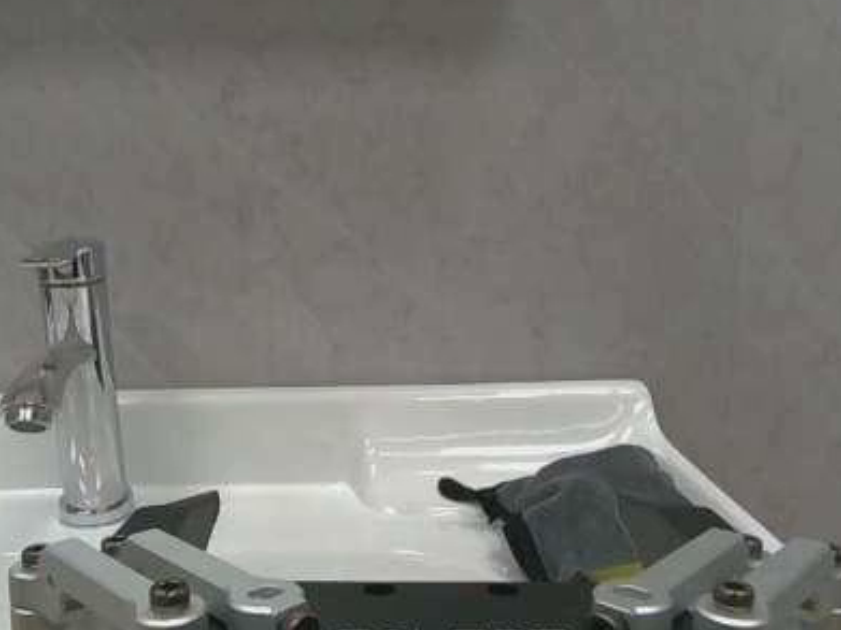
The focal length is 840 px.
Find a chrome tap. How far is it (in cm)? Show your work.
Position in the image: (84, 437)
Edges: (42, 245), (72, 523)
Span in pixels = sqrt((72 - 42)^2 + (523 - 245)^2) = 280 px
Actual span: about 18.9 cm
Depth = focal length * actual span / span in pixels = 840 * 18.9 / 280 = 56.7 cm
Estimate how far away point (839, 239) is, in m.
0.648
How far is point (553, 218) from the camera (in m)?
0.629
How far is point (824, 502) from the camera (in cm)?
69.0
